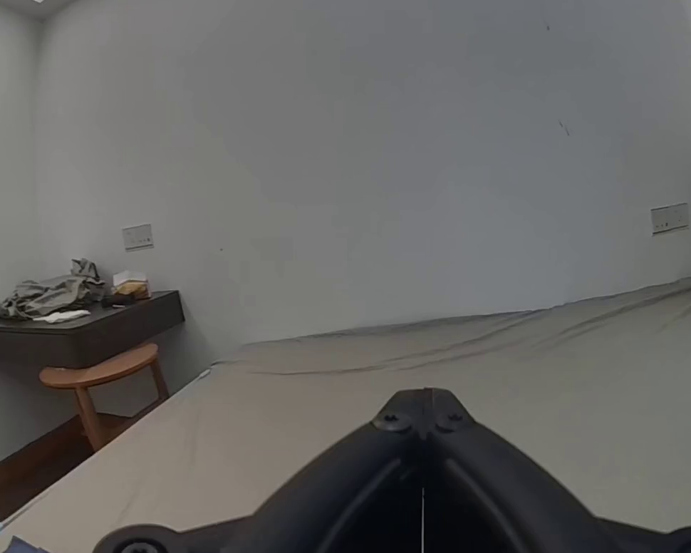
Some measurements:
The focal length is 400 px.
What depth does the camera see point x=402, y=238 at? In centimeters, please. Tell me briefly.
The camera sees point x=402, y=238 at a depth of 143.0 cm.
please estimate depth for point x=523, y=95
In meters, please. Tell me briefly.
The camera sees point x=523, y=95 at a depth of 1.234 m.
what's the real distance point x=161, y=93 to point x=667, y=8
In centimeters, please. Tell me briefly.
distance from point x=161, y=93 to point x=667, y=8 is roughly 218.5 cm
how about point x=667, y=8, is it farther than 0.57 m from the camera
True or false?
True
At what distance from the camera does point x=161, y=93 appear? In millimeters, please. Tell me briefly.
The distance from the camera to point x=161, y=93 is 1549 mm.
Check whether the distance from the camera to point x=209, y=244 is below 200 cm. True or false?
True
